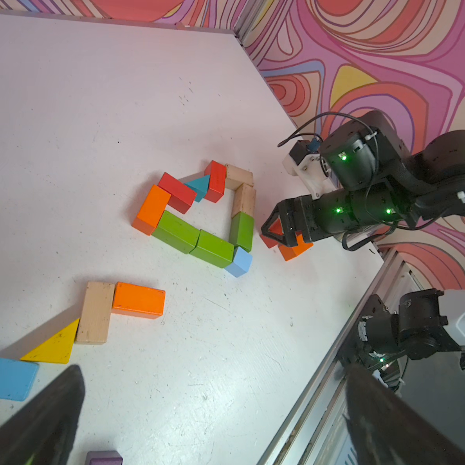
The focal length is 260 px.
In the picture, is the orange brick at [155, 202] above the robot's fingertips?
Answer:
Yes.
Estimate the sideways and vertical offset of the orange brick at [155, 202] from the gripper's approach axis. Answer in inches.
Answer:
It's 3.1 inches to the left and 1.9 inches down.
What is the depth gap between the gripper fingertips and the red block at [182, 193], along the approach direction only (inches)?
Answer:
Around 12.6 inches forward.
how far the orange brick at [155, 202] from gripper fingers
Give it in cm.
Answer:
Looks like 30.1 centimetres.
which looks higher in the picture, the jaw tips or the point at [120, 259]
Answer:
The point at [120, 259] is higher in the picture.
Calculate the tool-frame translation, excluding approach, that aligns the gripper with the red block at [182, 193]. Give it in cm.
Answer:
The in-plane displacement from the gripper axis to the red block at [182, 193] amounts to 4.3 centimetres to the left and 4.6 centimetres down.
